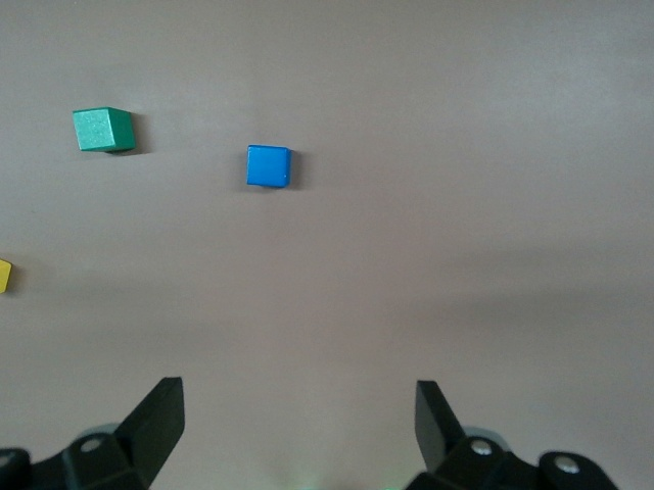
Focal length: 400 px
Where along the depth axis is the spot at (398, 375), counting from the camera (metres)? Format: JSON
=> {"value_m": 0.59}
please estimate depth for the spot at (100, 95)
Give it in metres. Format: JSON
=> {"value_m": 0.54}
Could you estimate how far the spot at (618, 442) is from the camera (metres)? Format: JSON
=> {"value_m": 0.60}
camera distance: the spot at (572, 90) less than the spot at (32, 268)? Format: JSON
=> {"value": true}
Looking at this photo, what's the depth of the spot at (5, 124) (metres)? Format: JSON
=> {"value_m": 0.55}
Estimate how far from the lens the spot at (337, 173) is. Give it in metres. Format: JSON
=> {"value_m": 0.54}
